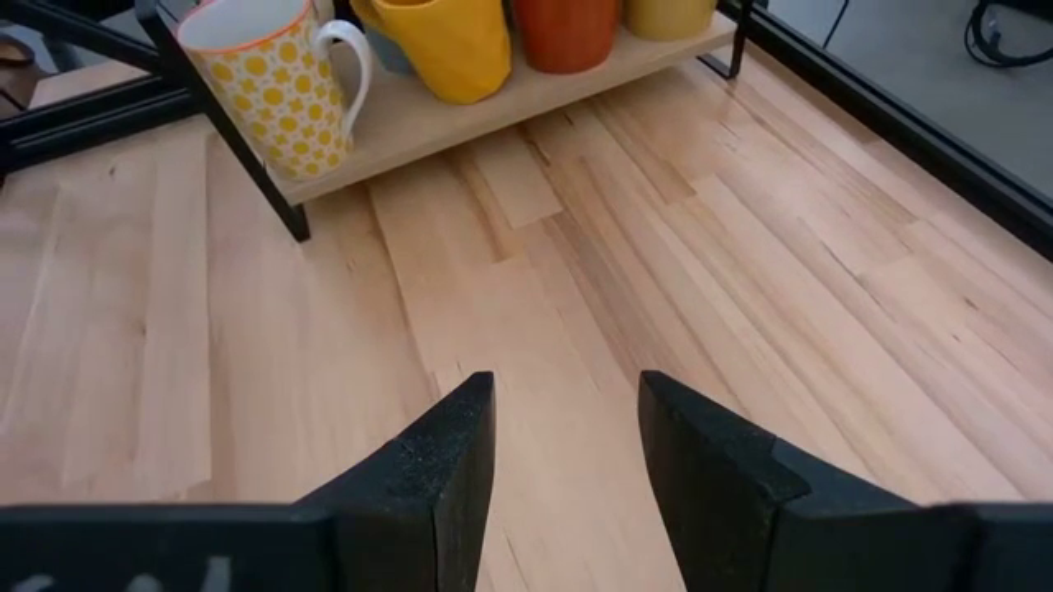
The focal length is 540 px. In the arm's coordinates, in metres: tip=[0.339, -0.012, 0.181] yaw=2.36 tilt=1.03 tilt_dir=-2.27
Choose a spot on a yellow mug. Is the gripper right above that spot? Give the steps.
Yellow mug: at (448, 32)
Spot straight below the gripper: (598, 580)
Error right in the picture ≈ -0.070 m
Error up in the picture ≈ 0.305 m
Picture right, in the arm's axes = (cos(yaw), sin(yaw)) = (cos(2.36), sin(2.36)) = (-0.710, 0.704)
Picture up, in the arm's axes = (-sin(yaw), cos(yaw)) = (-0.704, -0.710)
Move = error right × picture right + error up × picture up = -0.070 × (-0.710, 0.704) + 0.305 × (-0.704, -0.710) = (-0.165, -0.266) m
Goal = tip + move = (0.339, -0.012) + (-0.165, -0.266) = (0.174, -0.278) m
Distance to move = √((-0.165)² + (-0.266)²) = 0.313 m
Lined up (within 0.02 m)? 0.313 ≥ 0.02, so no
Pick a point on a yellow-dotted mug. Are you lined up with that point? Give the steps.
Yellow-dotted mug: at (272, 38)
Spot straight below the gripper: (598, 580)
Error right in the picture ≈ -0.161 m
Error up in the picture ≈ 0.254 m
Picture right, in the arm's axes = (cos(yaw), sin(yaw)) = (cos(2.36), sin(2.36)) = (-0.710, 0.704)
Picture up, in the arm's axes = (-sin(yaw), cos(yaw)) = (-0.704, -0.710)
Move = error right × picture right + error up × picture up = -0.161 × (-0.710, 0.704) + 0.254 × (-0.704, -0.710) = (-0.065, -0.294) m
Goal = tip + move = (0.339, -0.012) + (-0.065, -0.294) = (0.274, -0.306) m
Distance to move = √((-0.065)² + (-0.294)²) = 0.301 m
Lined up (within 0.02 m)? 0.301 ≥ 0.02, so no
